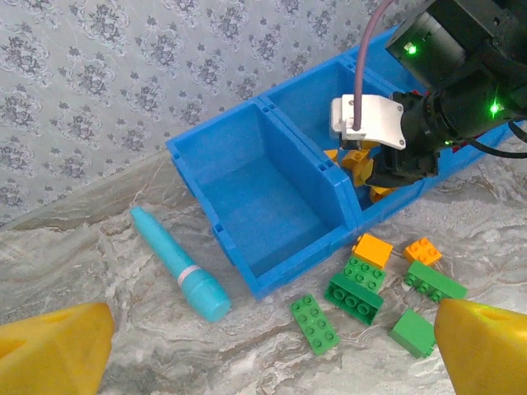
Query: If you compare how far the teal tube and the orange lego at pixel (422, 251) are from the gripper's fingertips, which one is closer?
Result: the teal tube
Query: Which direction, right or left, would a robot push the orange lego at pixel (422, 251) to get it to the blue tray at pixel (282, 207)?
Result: left
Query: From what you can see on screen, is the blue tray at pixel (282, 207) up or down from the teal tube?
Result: up
